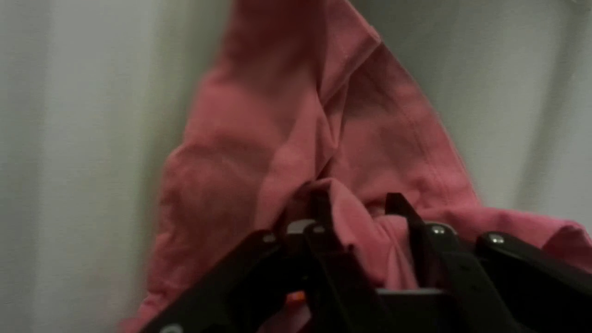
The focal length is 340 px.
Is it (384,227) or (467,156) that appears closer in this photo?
(384,227)

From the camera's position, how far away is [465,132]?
0.634 ft

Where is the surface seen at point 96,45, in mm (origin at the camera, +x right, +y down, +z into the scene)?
(-99, -61, 168)

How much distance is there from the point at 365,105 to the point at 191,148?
0.094 m

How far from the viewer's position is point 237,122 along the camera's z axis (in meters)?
0.168

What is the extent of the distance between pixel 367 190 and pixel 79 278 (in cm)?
16.3

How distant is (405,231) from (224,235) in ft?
0.283

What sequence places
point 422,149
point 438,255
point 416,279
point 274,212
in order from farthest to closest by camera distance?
point 422,149, point 274,212, point 416,279, point 438,255

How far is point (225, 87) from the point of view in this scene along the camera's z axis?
172mm

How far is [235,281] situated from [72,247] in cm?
13.4

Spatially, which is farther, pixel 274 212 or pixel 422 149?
pixel 422 149

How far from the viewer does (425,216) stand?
18.1 centimetres

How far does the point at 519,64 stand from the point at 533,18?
2.4 cm

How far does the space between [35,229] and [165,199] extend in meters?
0.075

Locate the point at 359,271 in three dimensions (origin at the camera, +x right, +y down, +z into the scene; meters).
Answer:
(0.017, 0.029, 0.095)

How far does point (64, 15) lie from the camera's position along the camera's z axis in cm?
16.5

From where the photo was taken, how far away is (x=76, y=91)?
0.170m

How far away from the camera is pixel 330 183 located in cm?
16.2

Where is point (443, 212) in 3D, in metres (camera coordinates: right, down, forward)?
(0.076, 0.023, 0.176)

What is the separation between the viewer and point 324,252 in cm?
10.6

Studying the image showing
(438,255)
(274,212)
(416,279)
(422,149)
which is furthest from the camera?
(422,149)

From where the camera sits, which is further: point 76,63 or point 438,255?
point 76,63

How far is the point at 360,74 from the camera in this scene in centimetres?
18.5
